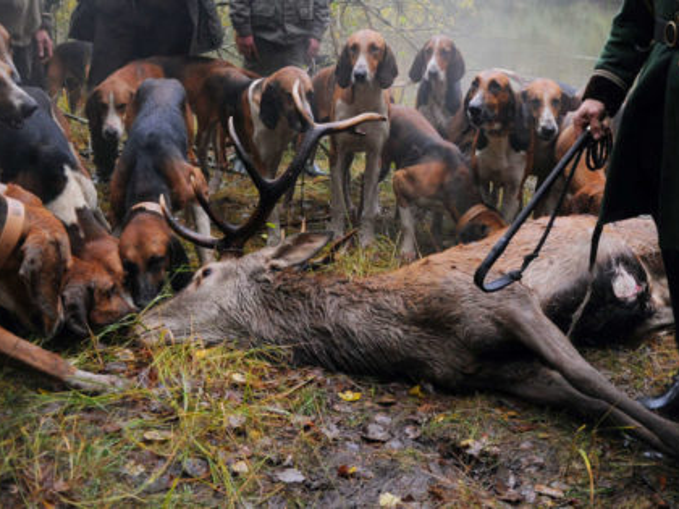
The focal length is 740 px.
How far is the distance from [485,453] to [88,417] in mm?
1855

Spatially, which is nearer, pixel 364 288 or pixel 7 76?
pixel 364 288

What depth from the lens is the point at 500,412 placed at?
3615 mm

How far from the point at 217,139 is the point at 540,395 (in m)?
5.67

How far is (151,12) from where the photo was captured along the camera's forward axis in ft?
25.9

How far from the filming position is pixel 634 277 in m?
4.51

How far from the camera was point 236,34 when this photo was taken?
8064 millimetres

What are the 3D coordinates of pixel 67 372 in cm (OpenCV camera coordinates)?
(-137, 59, 374)

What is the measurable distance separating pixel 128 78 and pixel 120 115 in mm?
500

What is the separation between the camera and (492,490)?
3.07 m

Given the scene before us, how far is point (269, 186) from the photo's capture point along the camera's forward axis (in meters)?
4.74

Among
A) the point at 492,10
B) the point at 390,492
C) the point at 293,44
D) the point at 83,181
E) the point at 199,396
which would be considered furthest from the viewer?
the point at 492,10

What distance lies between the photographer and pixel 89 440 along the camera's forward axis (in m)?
3.26

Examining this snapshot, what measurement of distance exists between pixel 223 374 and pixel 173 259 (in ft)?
4.35

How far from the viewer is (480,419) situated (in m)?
3.56

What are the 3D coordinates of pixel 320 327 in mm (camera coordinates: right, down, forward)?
(-106, 417, 4223)

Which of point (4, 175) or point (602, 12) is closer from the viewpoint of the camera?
point (4, 175)

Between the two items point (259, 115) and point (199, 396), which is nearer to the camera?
point (199, 396)

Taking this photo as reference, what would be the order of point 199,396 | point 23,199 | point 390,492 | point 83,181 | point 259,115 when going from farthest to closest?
point 259,115
point 83,181
point 23,199
point 199,396
point 390,492

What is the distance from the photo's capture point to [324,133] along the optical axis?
16.1 ft

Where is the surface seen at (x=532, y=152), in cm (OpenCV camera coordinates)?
(175, -92, 662)

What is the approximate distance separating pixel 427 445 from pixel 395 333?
0.76m

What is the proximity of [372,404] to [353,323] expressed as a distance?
530 millimetres
